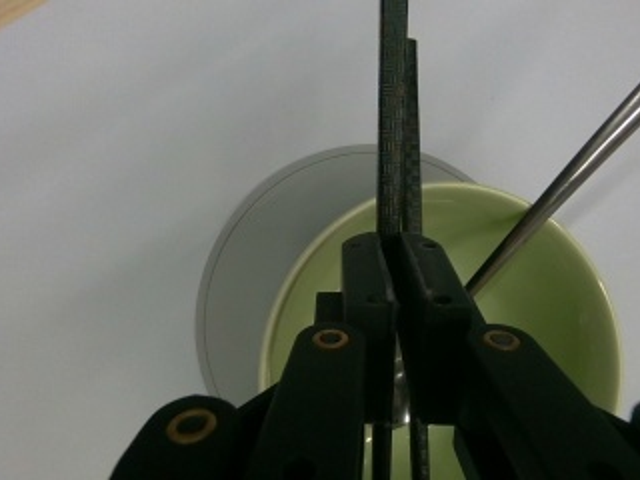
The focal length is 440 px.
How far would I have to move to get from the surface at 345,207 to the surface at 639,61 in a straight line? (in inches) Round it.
7 inches
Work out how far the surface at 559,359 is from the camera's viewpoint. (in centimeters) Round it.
16 centimeters
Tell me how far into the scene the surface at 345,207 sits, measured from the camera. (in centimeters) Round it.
20 centimeters
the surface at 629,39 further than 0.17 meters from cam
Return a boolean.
True
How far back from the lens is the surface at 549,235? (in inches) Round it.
6 inches
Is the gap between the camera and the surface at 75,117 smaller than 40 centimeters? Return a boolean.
True
